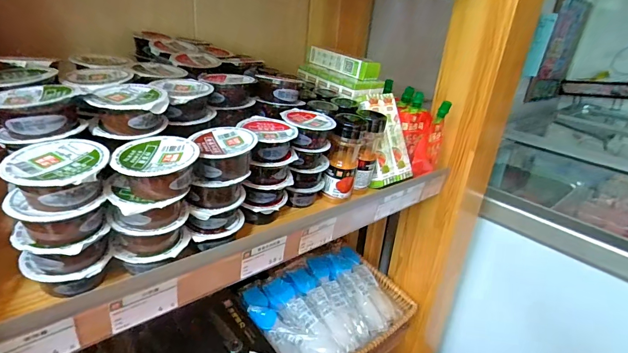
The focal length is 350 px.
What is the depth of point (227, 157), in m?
0.339
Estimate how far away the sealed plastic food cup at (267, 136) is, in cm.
41.4
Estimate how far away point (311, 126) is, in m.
0.443
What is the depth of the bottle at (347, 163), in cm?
50.2
